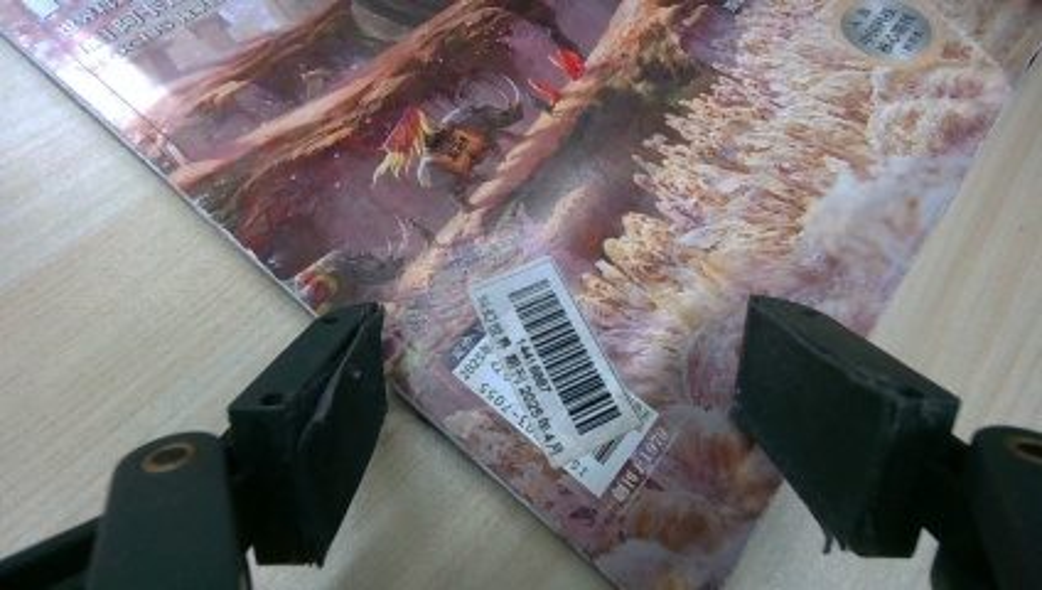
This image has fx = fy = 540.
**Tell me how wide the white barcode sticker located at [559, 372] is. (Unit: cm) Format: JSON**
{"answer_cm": 2.0}

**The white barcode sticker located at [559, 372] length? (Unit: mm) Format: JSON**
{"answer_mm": 40}

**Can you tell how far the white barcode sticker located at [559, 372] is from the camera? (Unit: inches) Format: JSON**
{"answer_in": 4.3}

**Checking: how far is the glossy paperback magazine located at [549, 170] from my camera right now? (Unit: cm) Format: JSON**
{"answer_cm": 13.1}

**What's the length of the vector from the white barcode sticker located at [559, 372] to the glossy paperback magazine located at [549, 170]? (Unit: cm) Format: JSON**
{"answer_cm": 5.1}

